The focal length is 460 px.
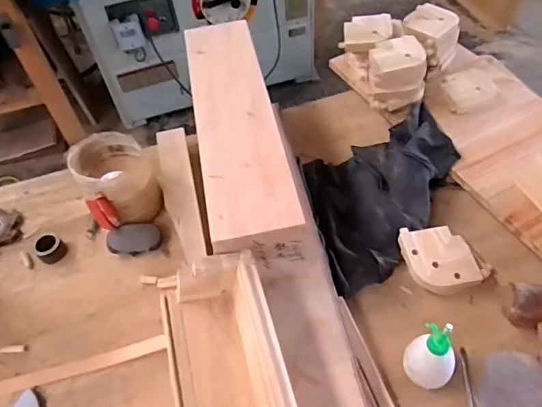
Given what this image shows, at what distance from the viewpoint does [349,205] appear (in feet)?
2.59

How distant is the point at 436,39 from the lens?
2.843 ft

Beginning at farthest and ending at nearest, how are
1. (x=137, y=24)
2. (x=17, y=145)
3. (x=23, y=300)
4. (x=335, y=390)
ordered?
1. (x=17, y=145)
2. (x=137, y=24)
3. (x=23, y=300)
4. (x=335, y=390)

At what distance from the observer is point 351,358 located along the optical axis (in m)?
0.58

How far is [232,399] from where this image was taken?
0.55 m

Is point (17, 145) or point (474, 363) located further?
point (17, 145)

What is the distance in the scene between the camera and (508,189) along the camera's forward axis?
76.4 cm

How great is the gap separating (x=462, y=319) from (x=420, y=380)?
5.06 inches

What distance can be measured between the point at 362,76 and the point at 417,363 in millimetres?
581

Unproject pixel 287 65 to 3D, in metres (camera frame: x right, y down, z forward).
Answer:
(0.070, -0.599, 2.001)

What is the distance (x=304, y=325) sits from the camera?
0.62 metres

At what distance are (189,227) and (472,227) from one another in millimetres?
473

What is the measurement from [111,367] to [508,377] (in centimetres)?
55.7

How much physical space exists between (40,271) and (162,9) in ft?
4.02

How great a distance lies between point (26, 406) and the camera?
638 millimetres

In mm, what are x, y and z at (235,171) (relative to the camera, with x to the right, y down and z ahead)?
(-49, -44, 634)

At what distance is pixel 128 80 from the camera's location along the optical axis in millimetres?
1851

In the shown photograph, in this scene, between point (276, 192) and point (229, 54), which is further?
point (229, 54)

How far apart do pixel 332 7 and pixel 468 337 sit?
230.9 cm

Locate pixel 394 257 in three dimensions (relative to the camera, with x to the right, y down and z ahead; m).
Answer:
(0.193, 0.084, 0.720)

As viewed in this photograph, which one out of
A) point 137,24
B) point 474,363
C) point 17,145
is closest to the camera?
point 474,363

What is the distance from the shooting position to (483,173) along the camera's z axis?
0.79 metres
